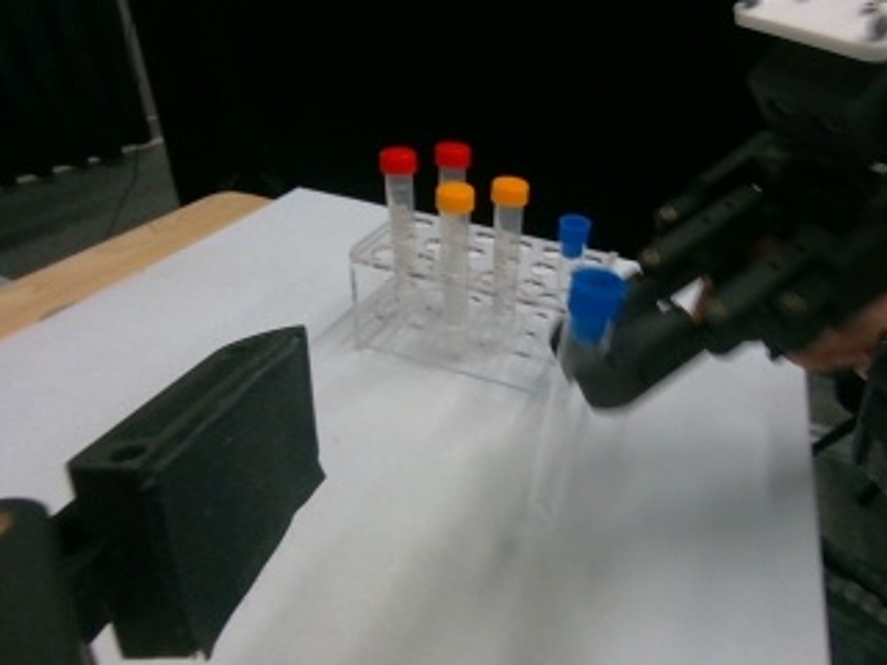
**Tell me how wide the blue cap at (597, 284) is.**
1.5 cm

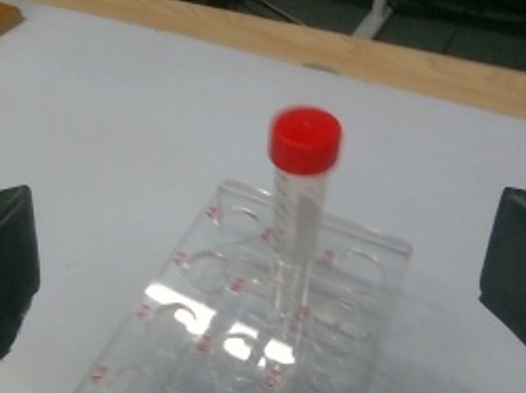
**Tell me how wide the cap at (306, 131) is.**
1.9 cm

